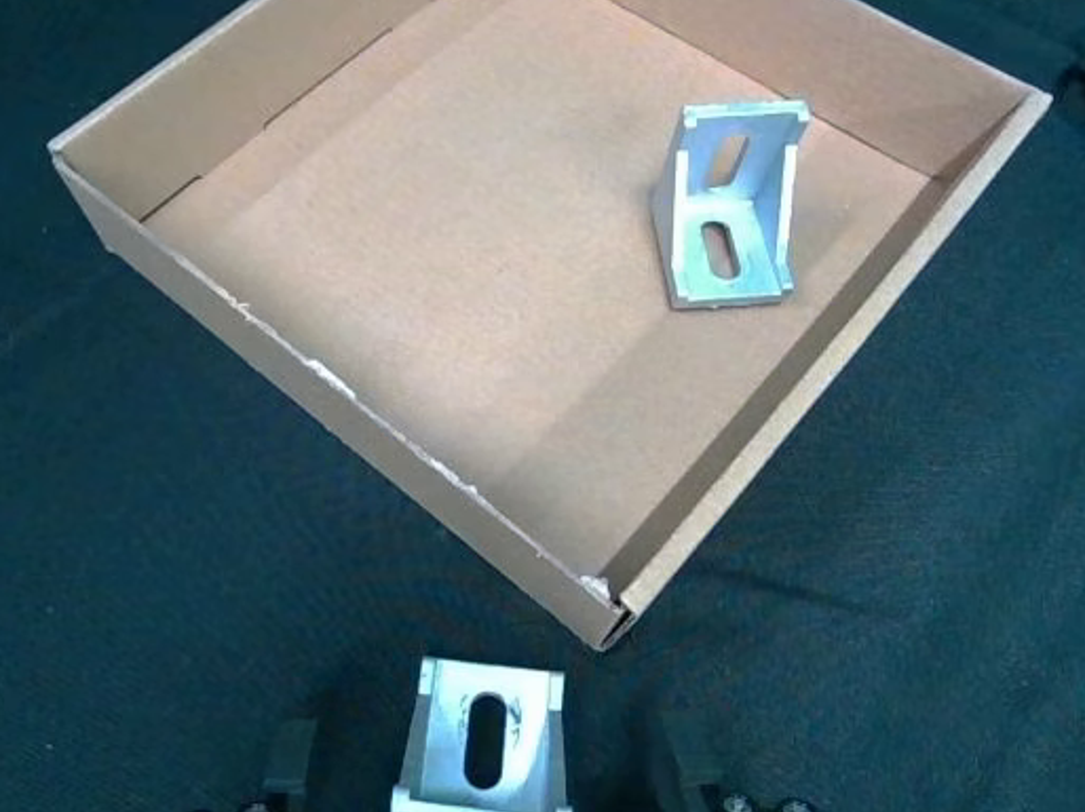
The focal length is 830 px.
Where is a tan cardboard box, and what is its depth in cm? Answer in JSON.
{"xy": [364, 420], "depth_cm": 20.2}
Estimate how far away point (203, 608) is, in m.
0.217
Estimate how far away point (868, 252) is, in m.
0.258
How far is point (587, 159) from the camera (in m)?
0.275
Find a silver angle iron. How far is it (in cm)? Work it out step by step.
Location: (484, 743)
Endpoints: (406, 746), (564, 762)
Size in pixels = √((564 − 406)² + (762 − 746)²) = 159 px
True size ≈ 3.4 cm
Depth = focal length × true size ÷ size in pixels = 830 × 3.4 ÷ 159 = 17.7 cm
